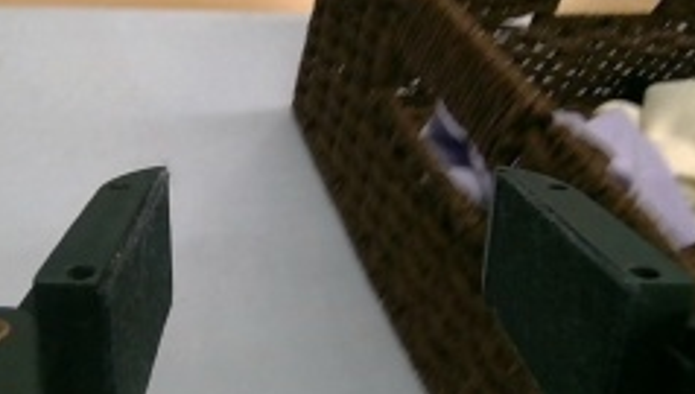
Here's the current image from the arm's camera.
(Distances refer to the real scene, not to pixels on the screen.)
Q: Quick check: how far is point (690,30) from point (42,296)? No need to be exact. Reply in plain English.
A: Taking depth into account, point (690,30) and point (42,296) are 46 cm apart.
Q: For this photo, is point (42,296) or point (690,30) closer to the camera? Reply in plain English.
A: Checking point (42,296) against point (690,30), the one with less depth is point (42,296).
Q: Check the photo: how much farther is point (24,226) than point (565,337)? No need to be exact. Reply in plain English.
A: Seen from the camera, point (24,226) lies further off than point (565,337) by about 18 cm.
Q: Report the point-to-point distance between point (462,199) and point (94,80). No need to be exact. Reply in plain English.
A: Point (462,199) and point (94,80) are 23 cm apart.
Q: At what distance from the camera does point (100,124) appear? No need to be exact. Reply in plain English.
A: Point (100,124) appears at a camera distance of 32 cm.
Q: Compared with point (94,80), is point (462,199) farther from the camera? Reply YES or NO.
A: NO
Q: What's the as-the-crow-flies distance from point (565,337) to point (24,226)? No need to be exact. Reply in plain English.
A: The distance from point (565,337) to point (24,226) is 25 cm.
